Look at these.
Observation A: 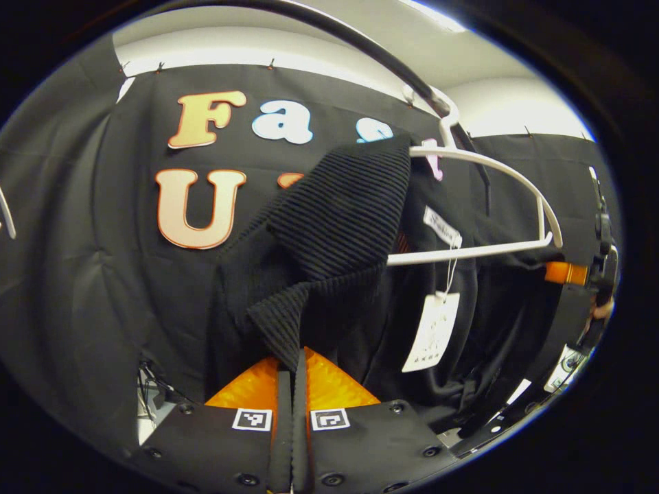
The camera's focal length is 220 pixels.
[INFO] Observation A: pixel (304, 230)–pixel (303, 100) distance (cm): 95
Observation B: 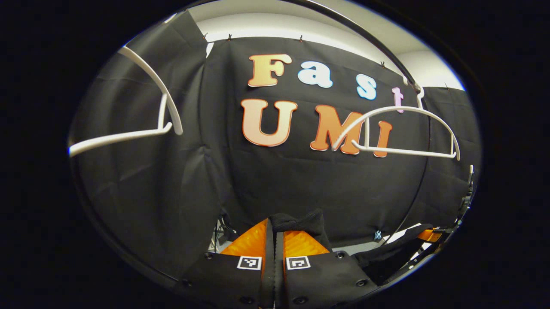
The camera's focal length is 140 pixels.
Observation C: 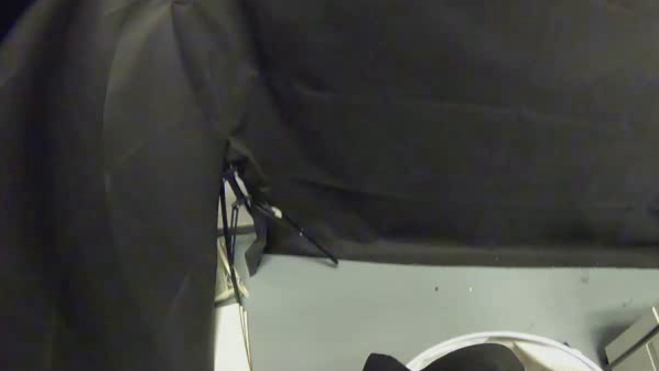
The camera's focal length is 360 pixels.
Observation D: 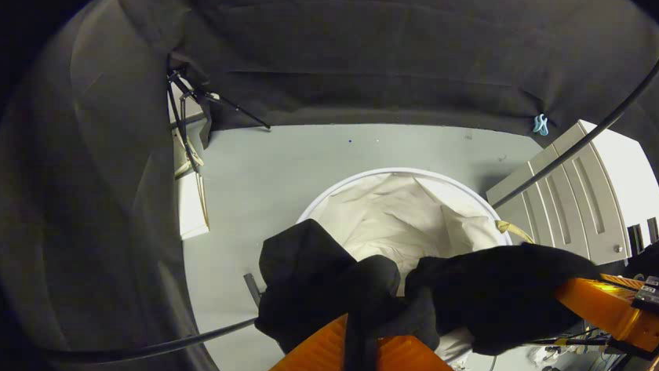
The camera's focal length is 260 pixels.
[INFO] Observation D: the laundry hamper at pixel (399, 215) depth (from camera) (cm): 54
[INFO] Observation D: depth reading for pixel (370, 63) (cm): 74
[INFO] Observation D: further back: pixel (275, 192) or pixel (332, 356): pixel (275, 192)
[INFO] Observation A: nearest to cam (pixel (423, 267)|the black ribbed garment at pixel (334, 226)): black ribbed garment at pixel (334, 226)
